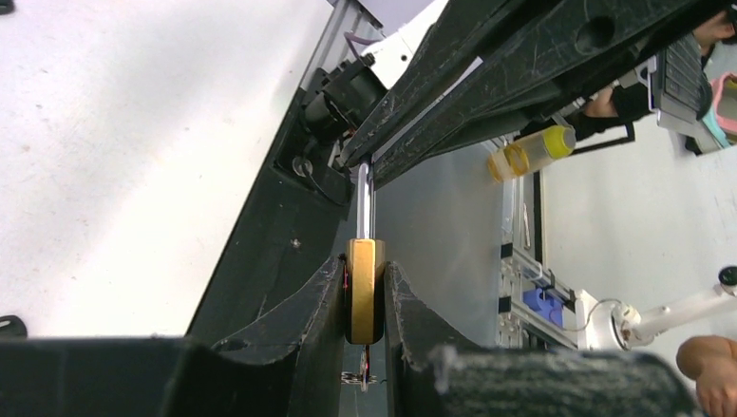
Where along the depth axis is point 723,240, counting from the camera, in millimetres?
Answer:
1870
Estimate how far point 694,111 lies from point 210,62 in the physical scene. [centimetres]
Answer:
83.1
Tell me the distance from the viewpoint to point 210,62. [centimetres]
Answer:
51.8
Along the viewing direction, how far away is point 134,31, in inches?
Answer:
18.3
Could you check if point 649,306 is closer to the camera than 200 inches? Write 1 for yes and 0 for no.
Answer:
1
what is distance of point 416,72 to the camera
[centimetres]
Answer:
12.2
